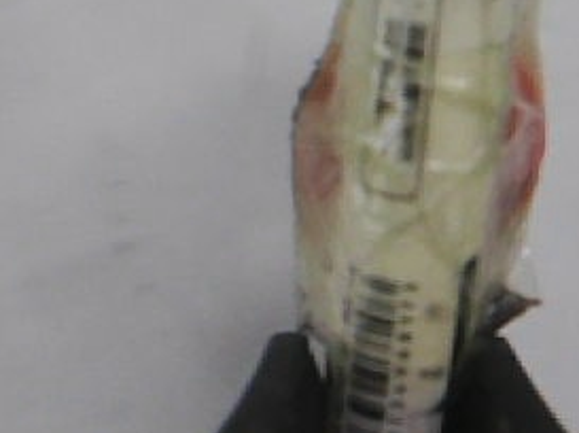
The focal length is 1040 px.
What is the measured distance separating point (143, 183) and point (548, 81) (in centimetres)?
7.4

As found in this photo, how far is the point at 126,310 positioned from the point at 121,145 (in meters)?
0.03

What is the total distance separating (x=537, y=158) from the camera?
11.6 centimetres

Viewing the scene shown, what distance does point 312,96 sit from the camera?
0.348 ft

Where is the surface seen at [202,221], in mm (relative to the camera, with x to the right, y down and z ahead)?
(-15, 1, 182)

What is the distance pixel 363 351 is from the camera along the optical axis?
10.3 centimetres

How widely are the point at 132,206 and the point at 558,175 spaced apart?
7.7 centimetres

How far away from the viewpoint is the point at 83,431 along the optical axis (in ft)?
0.61

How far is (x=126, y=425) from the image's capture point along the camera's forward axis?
0.617ft

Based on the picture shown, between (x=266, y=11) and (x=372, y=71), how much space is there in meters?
0.09

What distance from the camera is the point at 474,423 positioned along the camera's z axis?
9.6 centimetres

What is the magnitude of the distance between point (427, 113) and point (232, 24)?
0.09 m

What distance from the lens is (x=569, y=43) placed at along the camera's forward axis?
18.4 centimetres

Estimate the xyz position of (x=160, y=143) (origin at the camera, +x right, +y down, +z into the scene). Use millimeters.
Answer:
(-22, -12, 177)

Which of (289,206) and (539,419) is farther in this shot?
(289,206)

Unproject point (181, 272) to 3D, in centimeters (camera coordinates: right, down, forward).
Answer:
(-1.8, 0.9, 18.3)

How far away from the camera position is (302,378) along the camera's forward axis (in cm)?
10.3

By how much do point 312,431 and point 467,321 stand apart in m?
0.02

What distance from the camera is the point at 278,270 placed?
186 millimetres

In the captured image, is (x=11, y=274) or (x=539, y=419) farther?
(x=11, y=274)

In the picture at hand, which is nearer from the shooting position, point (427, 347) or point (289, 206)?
point (427, 347)
